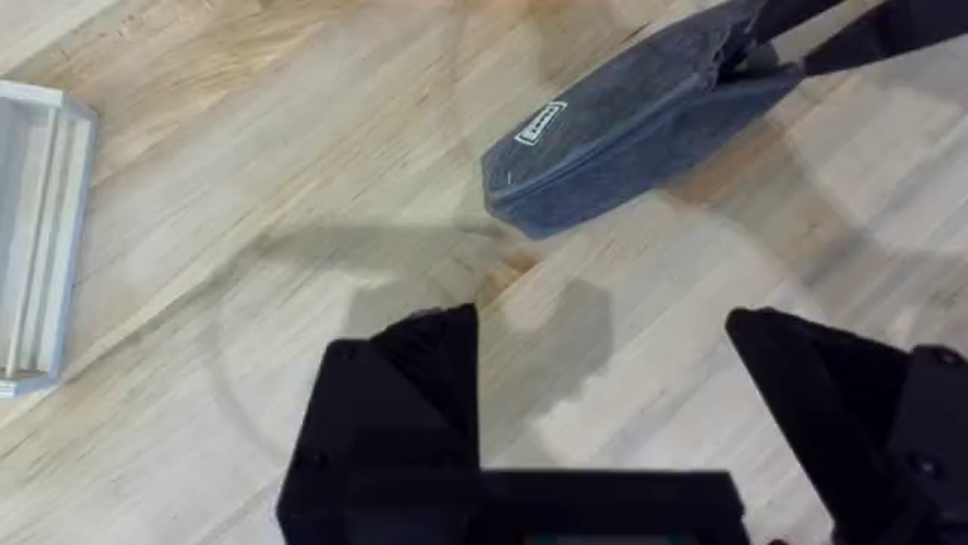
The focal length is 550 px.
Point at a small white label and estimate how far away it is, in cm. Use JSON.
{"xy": [530, 135], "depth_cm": 36.4}
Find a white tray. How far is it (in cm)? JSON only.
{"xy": [49, 126], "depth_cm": 33.9}
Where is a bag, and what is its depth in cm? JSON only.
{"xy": [657, 108], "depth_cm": 32.8}
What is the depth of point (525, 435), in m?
0.406
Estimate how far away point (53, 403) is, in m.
0.361
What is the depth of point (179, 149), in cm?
37.5
